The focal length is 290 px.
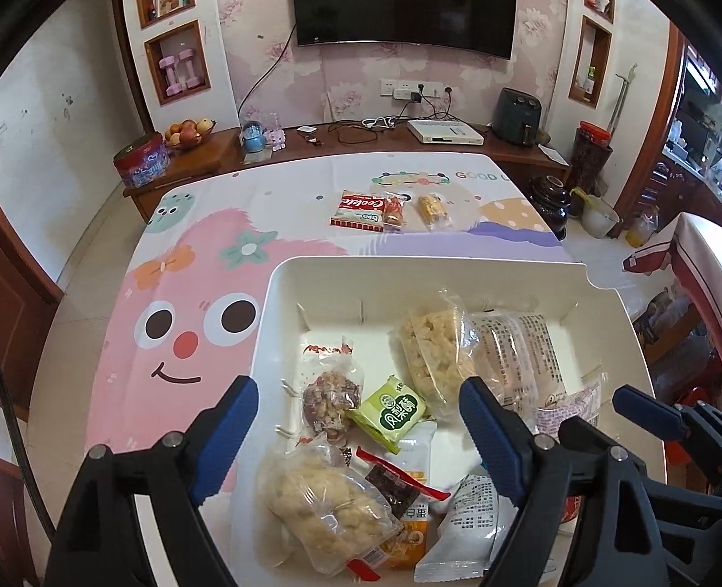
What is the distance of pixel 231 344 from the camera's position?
27.8cm

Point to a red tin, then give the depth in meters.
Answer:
(140, 163), 0.821 meters

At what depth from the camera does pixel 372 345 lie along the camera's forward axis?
0.27m

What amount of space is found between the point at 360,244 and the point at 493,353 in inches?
8.18

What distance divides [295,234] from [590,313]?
36.5cm

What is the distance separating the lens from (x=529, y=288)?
24.5cm

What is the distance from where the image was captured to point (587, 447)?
0.291 feet

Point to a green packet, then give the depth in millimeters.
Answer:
[392,413], 205 millimeters

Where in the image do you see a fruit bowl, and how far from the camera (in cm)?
[188,130], 96.7 cm

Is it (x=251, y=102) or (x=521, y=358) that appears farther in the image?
(x=251, y=102)

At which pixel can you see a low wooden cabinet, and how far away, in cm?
(204, 150), 102.2 cm

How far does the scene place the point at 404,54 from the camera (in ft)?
3.56

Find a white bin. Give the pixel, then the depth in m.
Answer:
(405, 276), 0.238 m

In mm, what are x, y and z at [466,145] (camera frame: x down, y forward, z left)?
(-707, 1204, -502)

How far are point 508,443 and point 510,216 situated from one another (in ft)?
1.34

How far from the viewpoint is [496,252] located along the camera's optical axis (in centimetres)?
35.0

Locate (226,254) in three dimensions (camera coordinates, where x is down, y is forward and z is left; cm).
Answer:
(-5.2, 35.6, 17.7)

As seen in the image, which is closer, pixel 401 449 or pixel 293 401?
pixel 401 449

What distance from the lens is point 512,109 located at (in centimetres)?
114.0

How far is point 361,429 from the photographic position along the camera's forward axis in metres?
0.20

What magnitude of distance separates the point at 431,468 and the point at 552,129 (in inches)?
77.14

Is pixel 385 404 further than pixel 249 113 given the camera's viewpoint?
No
